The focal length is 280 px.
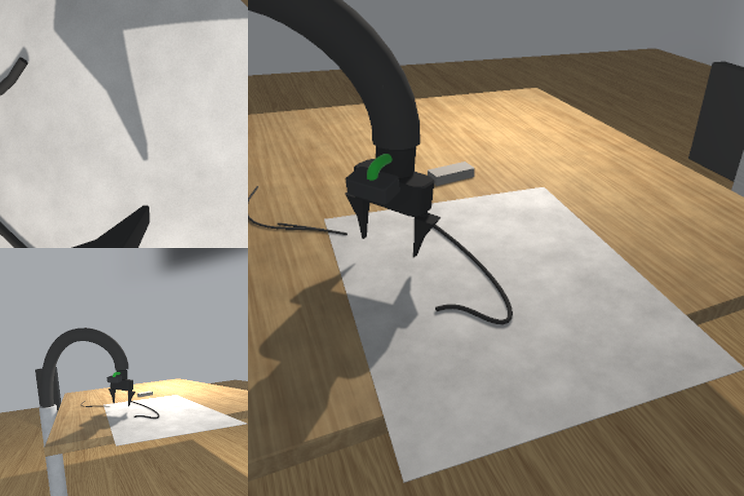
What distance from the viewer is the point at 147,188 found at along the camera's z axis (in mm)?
148

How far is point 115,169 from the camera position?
15.1cm

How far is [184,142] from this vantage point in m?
0.140

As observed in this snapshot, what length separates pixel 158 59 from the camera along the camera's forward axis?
0.140 m

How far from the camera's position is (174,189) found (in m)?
0.144

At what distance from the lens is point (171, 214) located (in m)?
0.146

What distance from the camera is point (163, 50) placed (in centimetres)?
13.9
